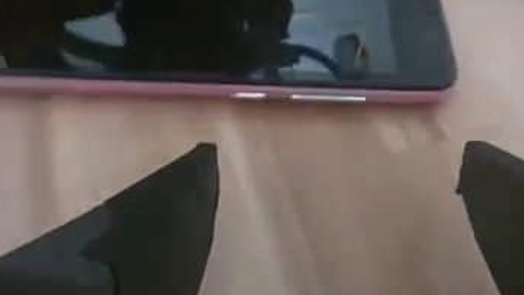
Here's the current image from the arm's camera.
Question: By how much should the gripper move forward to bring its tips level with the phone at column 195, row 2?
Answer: 0.053 metres

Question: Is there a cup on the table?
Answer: No, there is no cup in view.

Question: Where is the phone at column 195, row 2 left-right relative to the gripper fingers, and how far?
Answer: 0.041 metres to the left

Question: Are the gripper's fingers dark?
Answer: Yes, they're black.

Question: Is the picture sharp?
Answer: No, it's rather blurry.

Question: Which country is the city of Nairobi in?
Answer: Nairobi is in Kenya.

